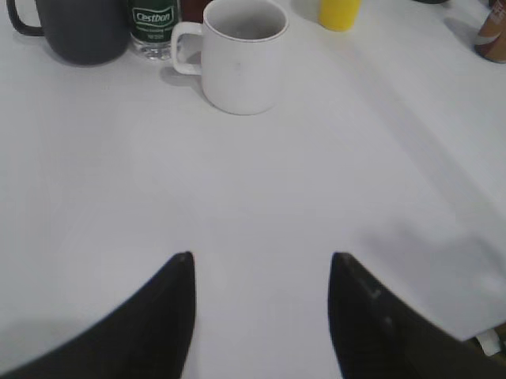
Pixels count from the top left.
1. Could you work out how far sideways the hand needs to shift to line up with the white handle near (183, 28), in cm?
7.0 centimetres to the left
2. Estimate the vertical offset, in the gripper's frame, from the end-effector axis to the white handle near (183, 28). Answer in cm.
7.0 centimetres up
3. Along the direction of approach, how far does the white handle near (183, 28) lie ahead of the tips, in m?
0.296 metres
